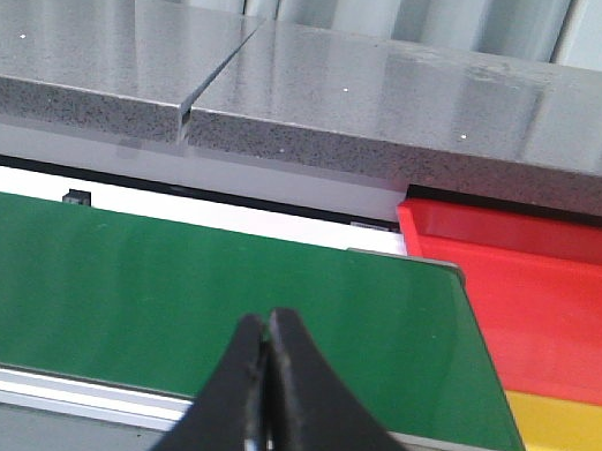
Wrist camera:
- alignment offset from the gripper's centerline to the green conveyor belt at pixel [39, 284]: 5 inches to the left and 3 inches down
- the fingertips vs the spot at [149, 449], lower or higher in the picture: higher
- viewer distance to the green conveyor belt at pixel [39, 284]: 12 inches
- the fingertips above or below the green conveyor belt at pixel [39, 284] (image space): below
